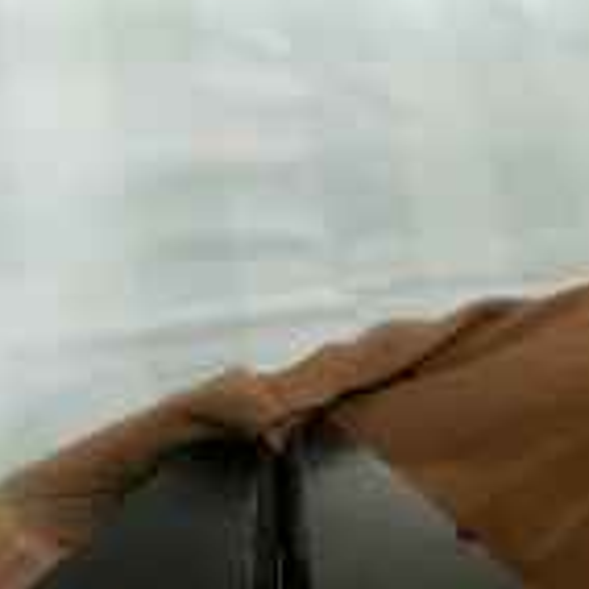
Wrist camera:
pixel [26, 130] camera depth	36.6 centimeters
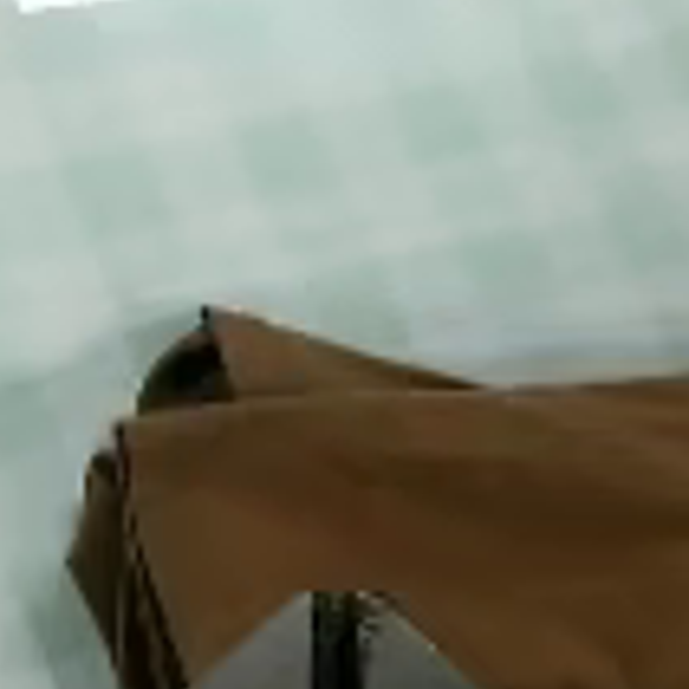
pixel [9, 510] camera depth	56.5 centimeters
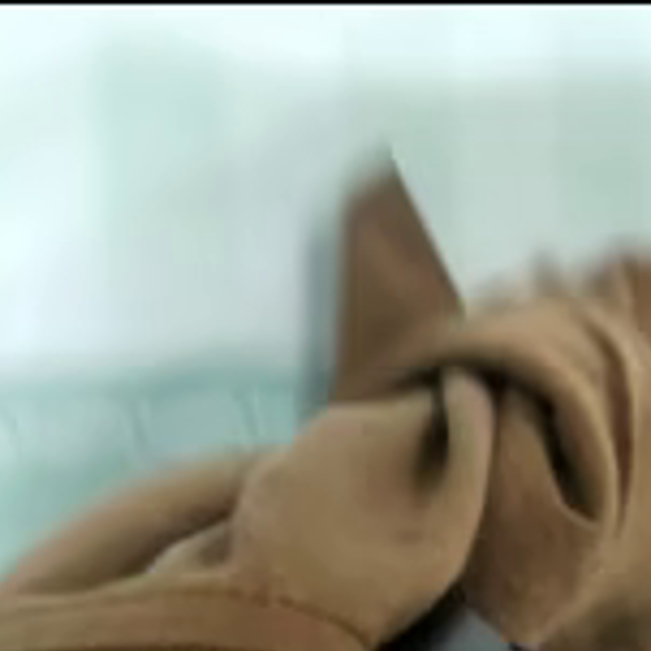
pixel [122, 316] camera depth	30.4 centimeters
